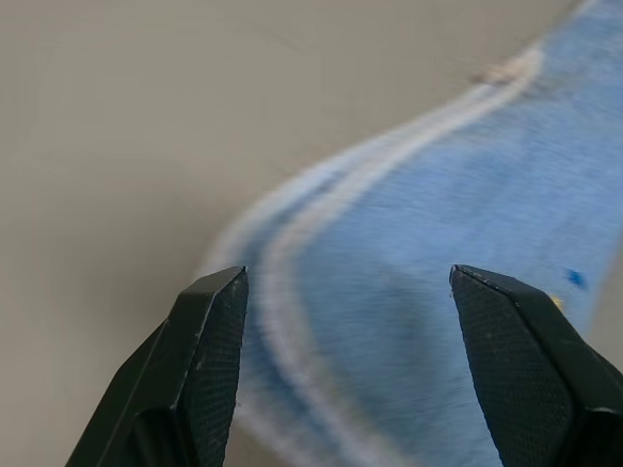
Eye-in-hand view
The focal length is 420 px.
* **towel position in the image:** (481, 221)
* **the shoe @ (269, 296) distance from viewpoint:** Not visible.
